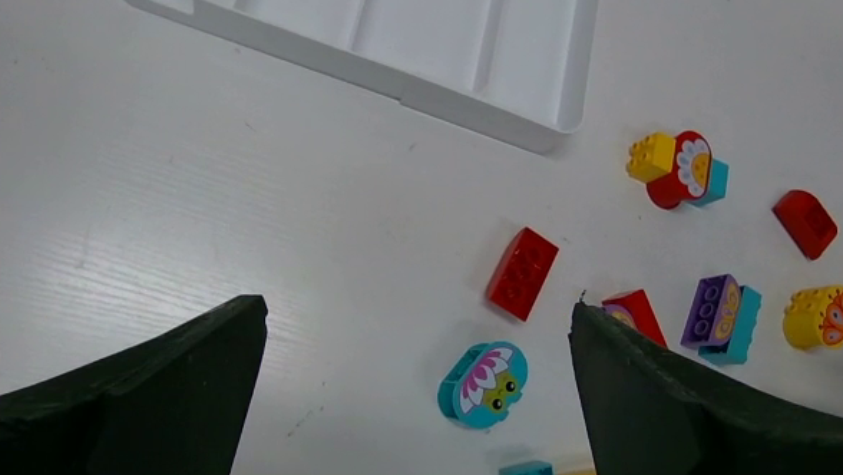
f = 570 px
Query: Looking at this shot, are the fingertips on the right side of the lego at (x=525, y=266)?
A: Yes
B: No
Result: B: No
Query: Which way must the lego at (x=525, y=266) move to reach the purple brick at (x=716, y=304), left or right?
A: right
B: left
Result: A: right
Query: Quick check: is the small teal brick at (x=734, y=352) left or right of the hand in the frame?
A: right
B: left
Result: A: right
